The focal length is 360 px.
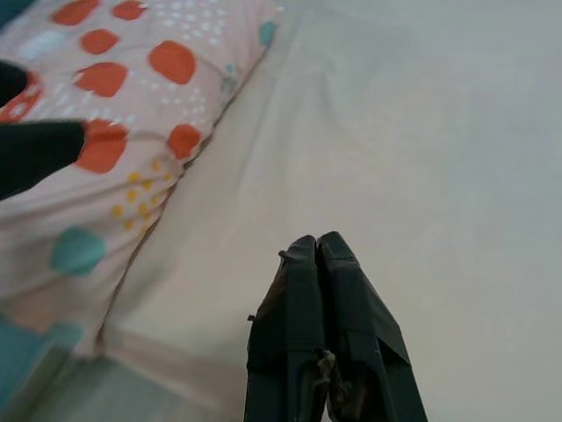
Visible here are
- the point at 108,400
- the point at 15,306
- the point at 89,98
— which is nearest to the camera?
the point at 15,306

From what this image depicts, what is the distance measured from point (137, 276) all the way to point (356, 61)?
0.467 metres

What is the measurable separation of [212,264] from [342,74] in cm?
36.8

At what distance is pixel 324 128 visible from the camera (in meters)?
0.508

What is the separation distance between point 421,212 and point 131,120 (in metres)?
0.349

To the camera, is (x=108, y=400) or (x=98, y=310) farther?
(x=108, y=400)

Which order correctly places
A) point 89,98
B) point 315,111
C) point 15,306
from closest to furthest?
point 15,306 → point 89,98 → point 315,111

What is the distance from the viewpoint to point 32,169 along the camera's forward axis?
17.7 centimetres

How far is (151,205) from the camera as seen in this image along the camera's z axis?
1.404 ft

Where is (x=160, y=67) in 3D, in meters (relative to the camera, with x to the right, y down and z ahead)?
(-0.151, -0.176, 0.452)

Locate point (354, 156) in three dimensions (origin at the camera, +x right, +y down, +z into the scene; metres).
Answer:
(0.100, -0.064, 0.470)

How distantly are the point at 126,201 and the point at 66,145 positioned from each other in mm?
212

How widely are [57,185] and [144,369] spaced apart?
251mm

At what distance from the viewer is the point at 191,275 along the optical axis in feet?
1.339

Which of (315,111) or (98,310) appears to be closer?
(98,310)

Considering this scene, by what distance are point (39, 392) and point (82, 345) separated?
0.646m

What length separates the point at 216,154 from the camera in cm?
51.1

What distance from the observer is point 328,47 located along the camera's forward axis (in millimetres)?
620

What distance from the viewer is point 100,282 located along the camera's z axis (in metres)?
0.379

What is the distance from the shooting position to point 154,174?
16.84 inches

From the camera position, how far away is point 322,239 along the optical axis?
9.7 cm

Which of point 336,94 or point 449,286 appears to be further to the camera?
point 336,94

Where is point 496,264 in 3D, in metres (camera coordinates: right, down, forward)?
(0.223, 0.060, 0.360)
